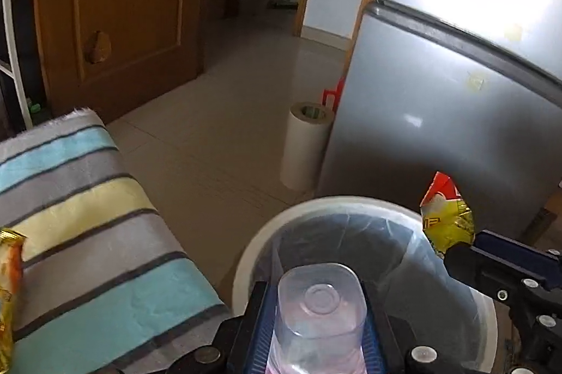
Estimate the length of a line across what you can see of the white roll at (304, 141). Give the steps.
Physical size ~ 27.1 cm
Opposite edges: (292, 189), (314, 103)
Size in the image = sqrt((314 - 292)**2 + (189 - 103)**2) = 89 px
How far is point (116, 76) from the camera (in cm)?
103.3
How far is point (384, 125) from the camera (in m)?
0.635
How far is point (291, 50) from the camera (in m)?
2.041
